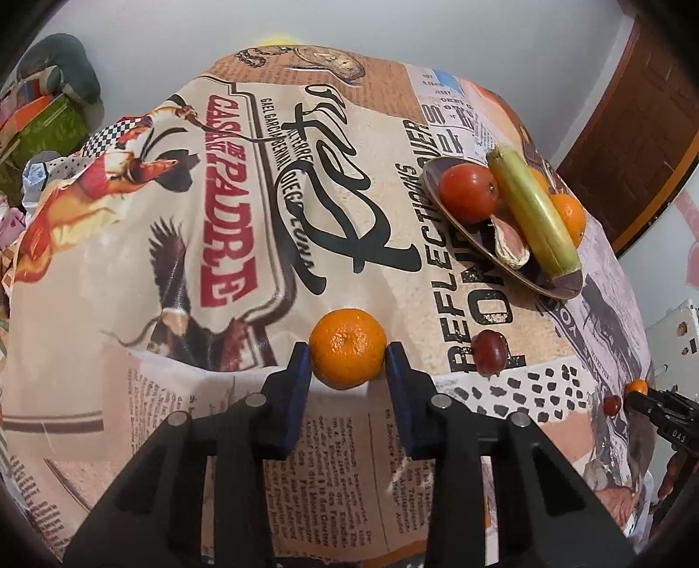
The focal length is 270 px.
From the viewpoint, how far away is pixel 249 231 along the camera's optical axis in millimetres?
166

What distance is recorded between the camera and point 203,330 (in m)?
0.124

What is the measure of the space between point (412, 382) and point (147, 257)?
15.2 centimetres

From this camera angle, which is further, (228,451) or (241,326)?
(241,326)

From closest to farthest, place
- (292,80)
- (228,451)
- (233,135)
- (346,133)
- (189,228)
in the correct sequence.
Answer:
1. (228,451)
2. (189,228)
3. (233,135)
4. (346,133)
5. (292,80)

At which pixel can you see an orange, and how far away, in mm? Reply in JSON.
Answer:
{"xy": [568, 214], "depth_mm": 188}

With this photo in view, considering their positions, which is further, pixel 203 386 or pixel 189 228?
pixel 189 228

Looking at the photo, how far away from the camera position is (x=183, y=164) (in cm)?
15.7

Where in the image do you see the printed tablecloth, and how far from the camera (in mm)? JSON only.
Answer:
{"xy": [174, 261], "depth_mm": 130}

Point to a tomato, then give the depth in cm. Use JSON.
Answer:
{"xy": [467, 192], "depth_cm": 17.1}

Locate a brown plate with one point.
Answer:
[555,284]

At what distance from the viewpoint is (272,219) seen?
165 millimetres

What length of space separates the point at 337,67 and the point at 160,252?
1.304 feet

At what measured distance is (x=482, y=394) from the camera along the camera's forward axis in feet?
0.442

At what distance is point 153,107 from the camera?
78.2 cm

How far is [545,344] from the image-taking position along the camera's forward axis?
162 mm

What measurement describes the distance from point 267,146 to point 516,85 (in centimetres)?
168.7

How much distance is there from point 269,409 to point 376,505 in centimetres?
7.5

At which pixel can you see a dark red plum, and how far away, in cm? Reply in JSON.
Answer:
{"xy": [489, 351], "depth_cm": 13.8}

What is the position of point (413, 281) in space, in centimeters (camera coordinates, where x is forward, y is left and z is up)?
(16.5, -4.0, 0.0)

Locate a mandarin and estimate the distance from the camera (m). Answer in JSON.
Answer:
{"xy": [347, 347], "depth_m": 0.113}

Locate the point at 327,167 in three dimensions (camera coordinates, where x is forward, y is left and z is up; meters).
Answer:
(0.208, 0.019, 0.094)

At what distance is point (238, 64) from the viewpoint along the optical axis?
0.863 ft
